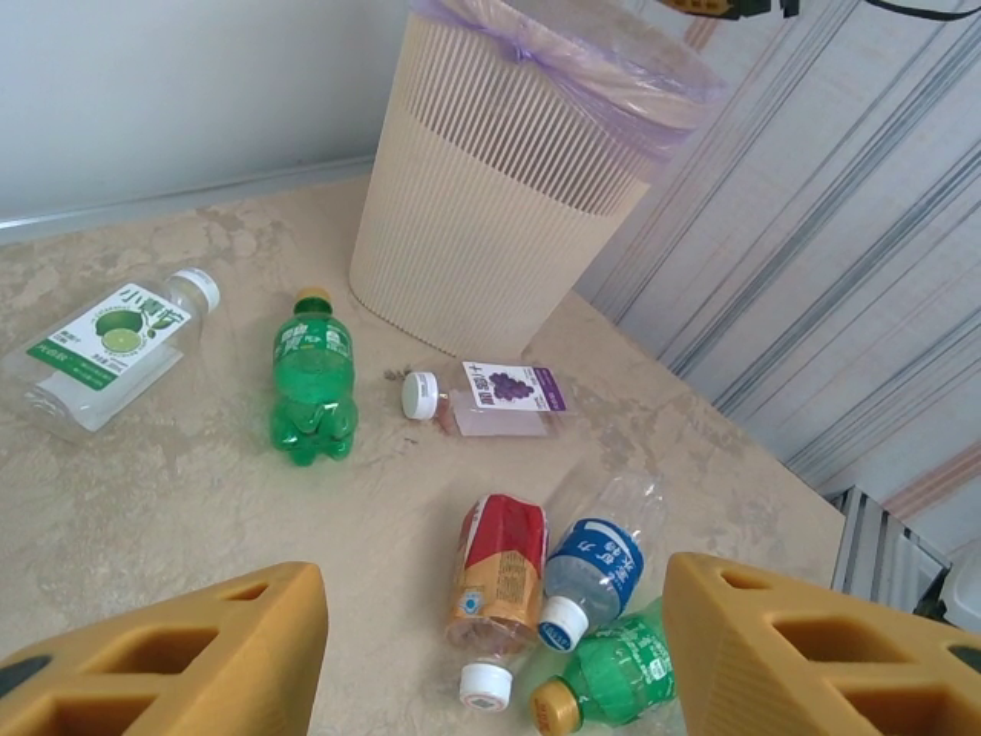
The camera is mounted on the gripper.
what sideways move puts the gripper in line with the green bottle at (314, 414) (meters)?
0.120 m left
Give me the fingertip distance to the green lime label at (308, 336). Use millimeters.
385 mm
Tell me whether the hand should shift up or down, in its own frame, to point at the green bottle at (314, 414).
down
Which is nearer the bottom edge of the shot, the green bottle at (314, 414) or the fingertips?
the fingertips
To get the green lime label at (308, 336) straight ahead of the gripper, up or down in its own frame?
down
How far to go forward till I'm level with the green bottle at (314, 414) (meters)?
0.286 m
